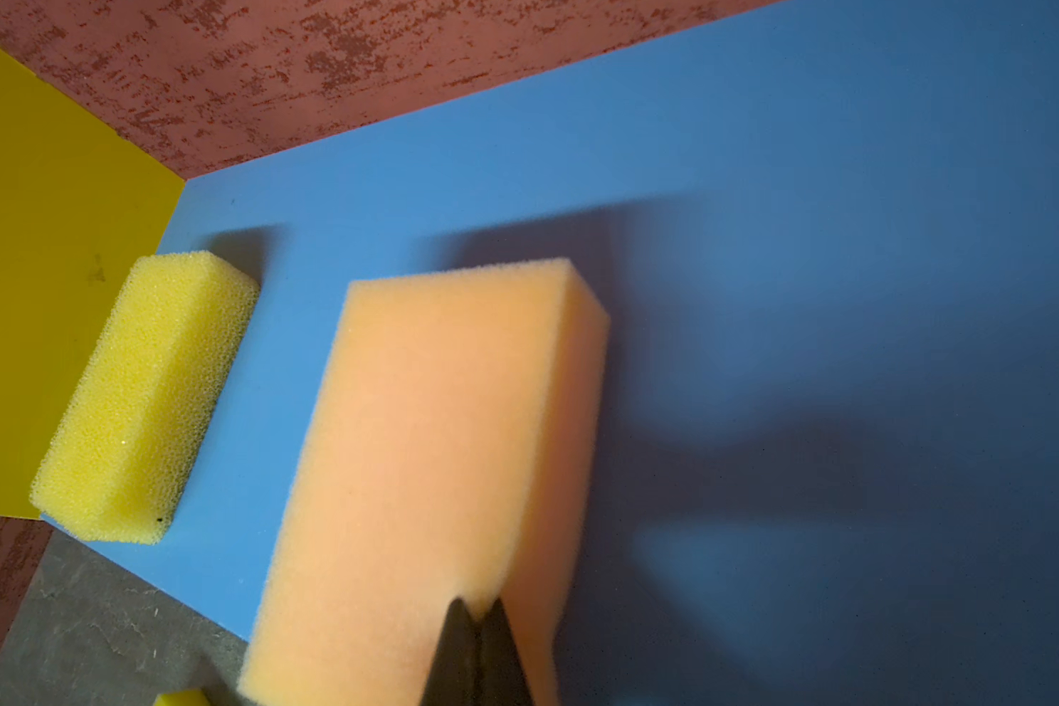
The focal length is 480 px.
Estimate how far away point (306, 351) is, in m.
0.189
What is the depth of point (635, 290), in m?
0.128
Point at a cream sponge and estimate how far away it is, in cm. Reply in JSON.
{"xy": [435, 507], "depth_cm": 10.0}
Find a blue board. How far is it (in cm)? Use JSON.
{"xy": [843, 186], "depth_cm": 11.0}
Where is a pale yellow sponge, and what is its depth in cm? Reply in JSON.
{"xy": [131, 430], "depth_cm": 18.3}
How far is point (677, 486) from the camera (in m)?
0.107
